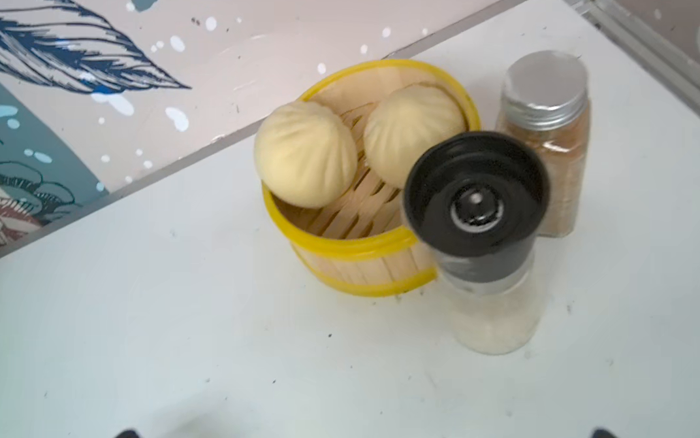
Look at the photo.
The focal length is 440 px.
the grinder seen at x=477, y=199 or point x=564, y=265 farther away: point x=564, y=265
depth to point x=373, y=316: 0.31 metres
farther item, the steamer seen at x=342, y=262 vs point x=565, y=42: point x=565, y=42
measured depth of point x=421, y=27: 0.48 metres
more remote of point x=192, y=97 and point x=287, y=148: point x=192, y=97
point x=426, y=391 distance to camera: 0.28 metres
